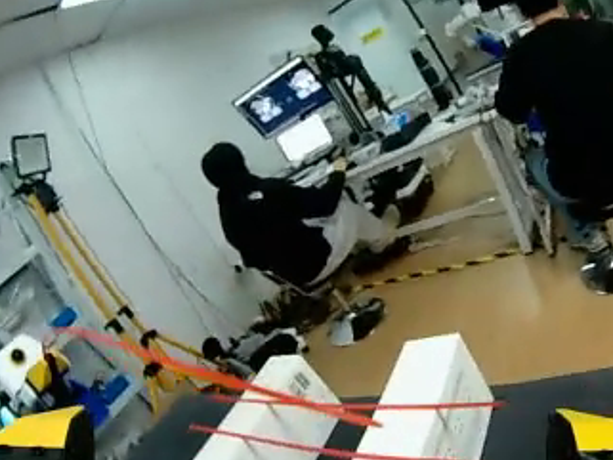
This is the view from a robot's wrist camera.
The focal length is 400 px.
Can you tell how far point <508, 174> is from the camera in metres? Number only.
1.76
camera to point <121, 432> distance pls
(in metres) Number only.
1.99
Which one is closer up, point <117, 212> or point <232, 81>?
point <117, 212>
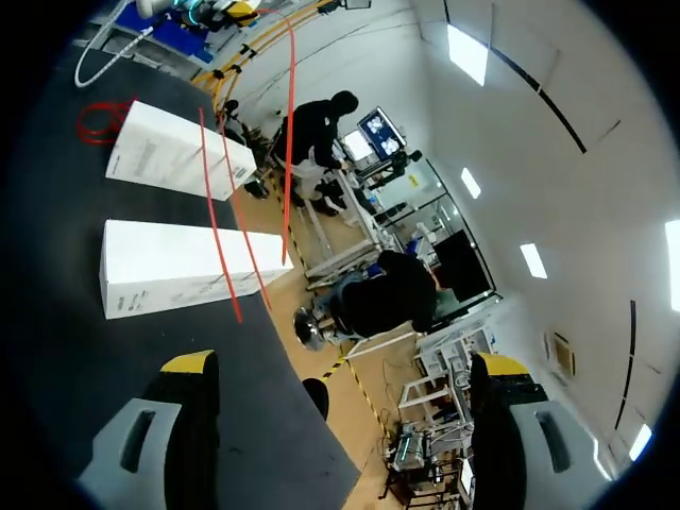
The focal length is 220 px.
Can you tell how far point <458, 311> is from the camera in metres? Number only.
5.22
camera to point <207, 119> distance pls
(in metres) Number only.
0.46
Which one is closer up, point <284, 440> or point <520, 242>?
point <284, 440>
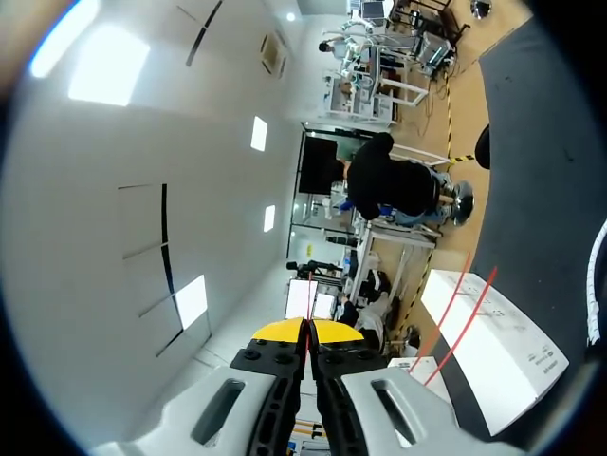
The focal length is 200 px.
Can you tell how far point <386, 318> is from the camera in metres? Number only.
2.32
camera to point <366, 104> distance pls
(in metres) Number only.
3.51
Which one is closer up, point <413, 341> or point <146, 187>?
point <146, 187>
